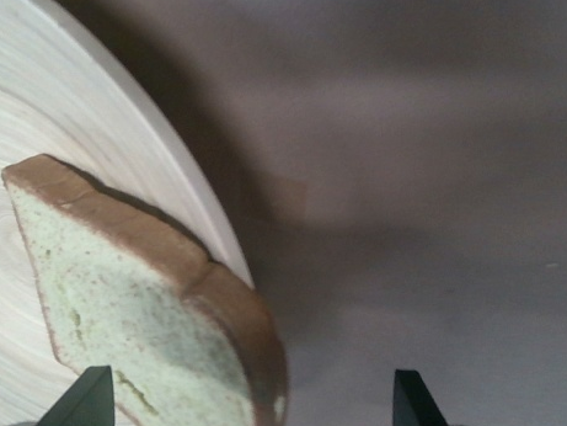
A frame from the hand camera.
Measured against the plate located at <4, 81>, does the bread sit left or right in the frame? -> right
The bread won't move. To reach it, does the plate located at <4, 81> go up or down in the image? -> down
